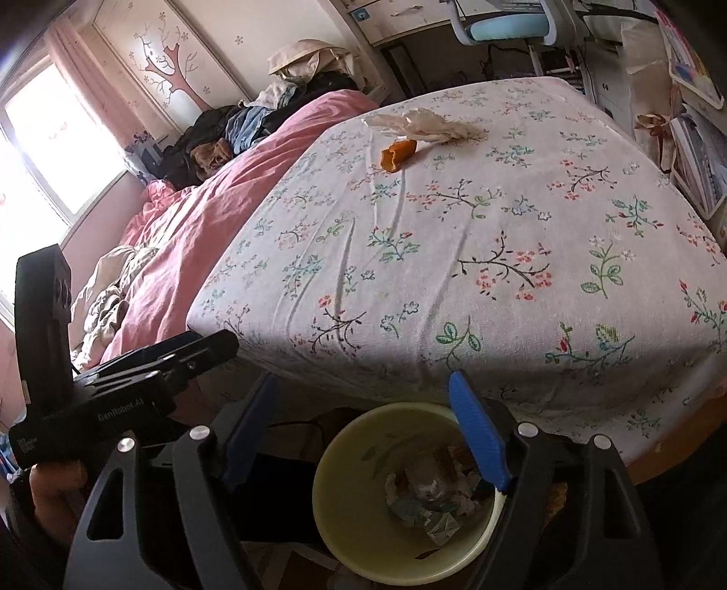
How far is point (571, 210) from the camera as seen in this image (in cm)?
13.2

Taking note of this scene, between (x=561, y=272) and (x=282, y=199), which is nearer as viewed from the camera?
(x=561, y=272)

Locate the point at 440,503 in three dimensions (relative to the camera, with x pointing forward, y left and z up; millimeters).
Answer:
(355, -123, -318)

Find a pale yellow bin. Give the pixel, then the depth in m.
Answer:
(346, 476), 0.324 m

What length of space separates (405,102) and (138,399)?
561 millimetres

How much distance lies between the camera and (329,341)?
0.561 feet

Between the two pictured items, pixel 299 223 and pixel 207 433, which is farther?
pixel 299 223

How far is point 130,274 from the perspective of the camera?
510mm

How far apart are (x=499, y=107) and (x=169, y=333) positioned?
530 millimetres

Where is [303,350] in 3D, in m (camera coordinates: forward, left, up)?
(0.188, 0.041, -0.031)

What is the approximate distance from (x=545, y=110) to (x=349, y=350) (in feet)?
1.126

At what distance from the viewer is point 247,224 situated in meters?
0.369

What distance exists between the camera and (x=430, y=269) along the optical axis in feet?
0.530

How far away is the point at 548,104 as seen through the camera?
0.220m

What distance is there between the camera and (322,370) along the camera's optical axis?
0.629 feet

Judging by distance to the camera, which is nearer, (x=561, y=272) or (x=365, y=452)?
(x=561, y=272)

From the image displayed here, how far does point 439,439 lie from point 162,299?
1.592 feet

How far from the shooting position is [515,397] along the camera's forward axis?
5.69 inches
